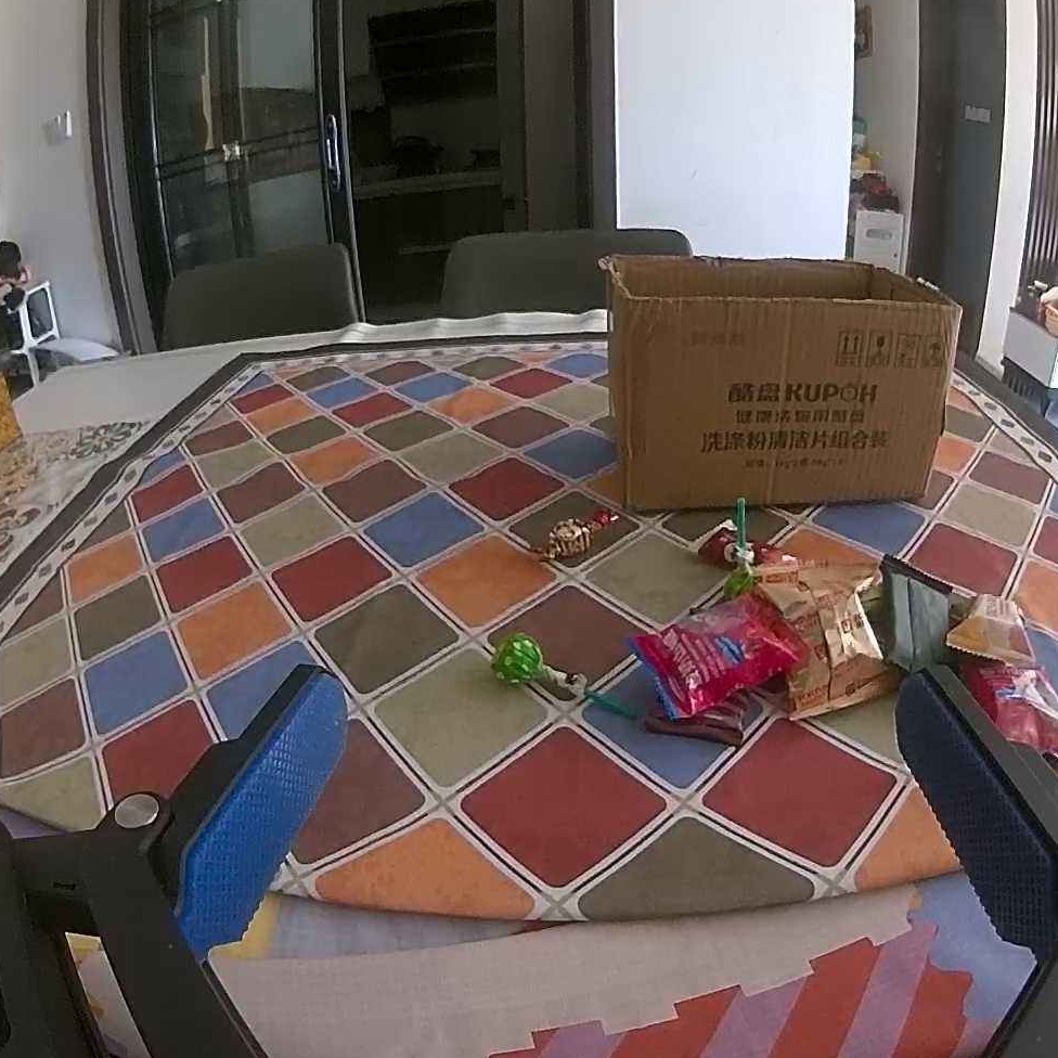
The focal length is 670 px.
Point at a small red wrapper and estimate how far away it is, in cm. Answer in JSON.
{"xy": [1017, 695], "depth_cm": 27.8}
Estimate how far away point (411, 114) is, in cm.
316.1
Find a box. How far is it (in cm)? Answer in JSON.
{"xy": [764, 383], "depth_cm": 41.4}
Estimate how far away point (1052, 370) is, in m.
2.143
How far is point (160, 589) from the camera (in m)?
0.384
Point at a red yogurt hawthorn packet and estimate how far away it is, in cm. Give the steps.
Pixel: (727, 646)
Opposite edges: (701, 610), (740, 689)
Size in the image = √((740 − 701)² + (689 − 610)²) = 88 px
Physical size ≈ 4.2 cm
Distance = focal length × physical size / size in the image = 670 × 4.2 / 88 = 32.0 cm
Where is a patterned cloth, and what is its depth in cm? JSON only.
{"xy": [343, 510], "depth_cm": 47.5}
